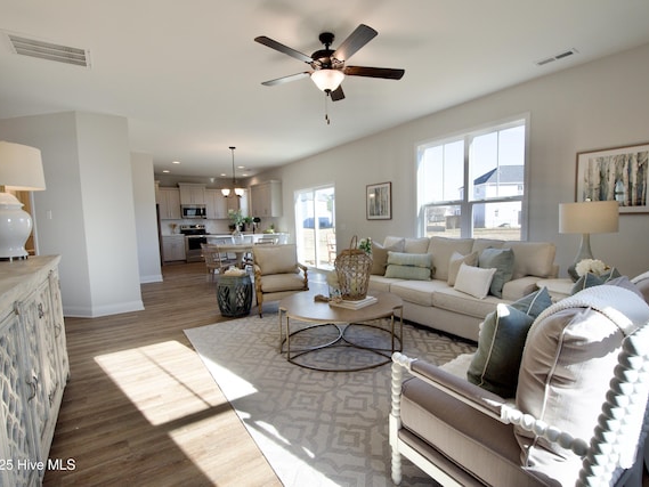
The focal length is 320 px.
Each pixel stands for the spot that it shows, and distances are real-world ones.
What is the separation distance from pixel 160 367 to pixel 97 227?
2689 mm

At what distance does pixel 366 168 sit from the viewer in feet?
19.4

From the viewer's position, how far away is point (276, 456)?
5.85 feet

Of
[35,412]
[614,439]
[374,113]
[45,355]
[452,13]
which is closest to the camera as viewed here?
[614,439]

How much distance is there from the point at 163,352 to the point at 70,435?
3.97 feet

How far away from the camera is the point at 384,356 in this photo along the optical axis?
2958 millimetres

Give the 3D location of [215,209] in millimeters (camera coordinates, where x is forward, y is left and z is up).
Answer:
(10673, 3579, 1127)

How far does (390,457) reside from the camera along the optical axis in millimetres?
1712

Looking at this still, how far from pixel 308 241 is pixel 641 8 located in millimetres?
6855

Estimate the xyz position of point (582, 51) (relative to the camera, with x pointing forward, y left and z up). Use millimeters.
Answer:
(2859, -2383, 1769)

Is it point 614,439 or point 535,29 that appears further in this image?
point 535,29

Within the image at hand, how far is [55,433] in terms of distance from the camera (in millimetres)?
2086

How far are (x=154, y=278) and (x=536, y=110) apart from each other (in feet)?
24.5

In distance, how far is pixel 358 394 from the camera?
236 centimetres

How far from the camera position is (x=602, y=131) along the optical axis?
3.03 metres

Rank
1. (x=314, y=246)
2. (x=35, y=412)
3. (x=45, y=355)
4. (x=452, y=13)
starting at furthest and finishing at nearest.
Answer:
1. (x=314, y=246)
2. (x=452, y=13)
3. (x=45, y=355)
4. (x=35, y=412)

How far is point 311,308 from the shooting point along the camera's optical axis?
2905 millimetres

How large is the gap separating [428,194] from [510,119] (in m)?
1.51

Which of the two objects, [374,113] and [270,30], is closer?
[270,30]

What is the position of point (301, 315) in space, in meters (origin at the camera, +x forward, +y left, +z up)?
(2.72, 0.19, -0.61)

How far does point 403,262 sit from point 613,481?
3015 mm

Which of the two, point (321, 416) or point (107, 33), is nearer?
point (321, 416)

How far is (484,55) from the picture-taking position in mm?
2916
